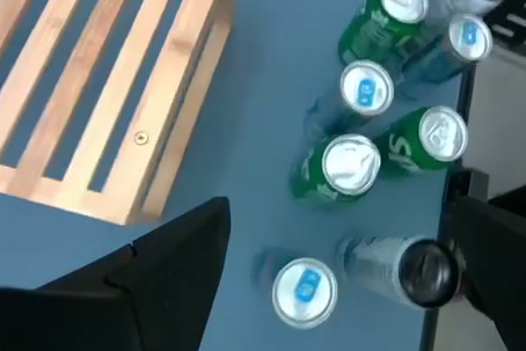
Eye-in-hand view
hand-frame displacement to the can located at (388, 21): right: 72 mm / up: 47 mm / forward: 317 mm
